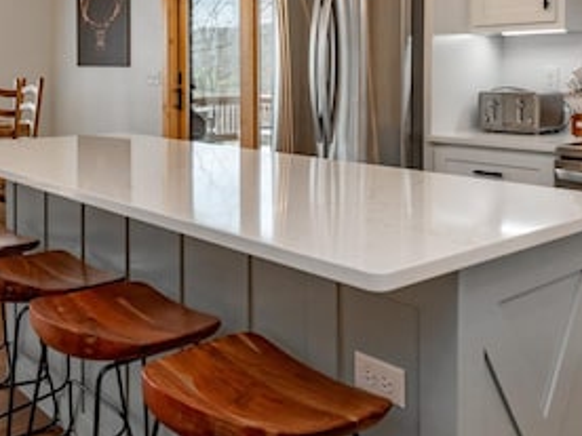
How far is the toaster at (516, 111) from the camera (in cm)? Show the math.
Opposite edges: (476, 109), (565, 114)
Physical size ≈ 38.8 cm
Size in the image = sqrt((565 - 476)^2 + (114 - 109)^2) = 89 px
Focal length ≈ 730 px
Depth = focal length * physical size / size in the image = 730 * 38.8 / 89 = 318.2 cm
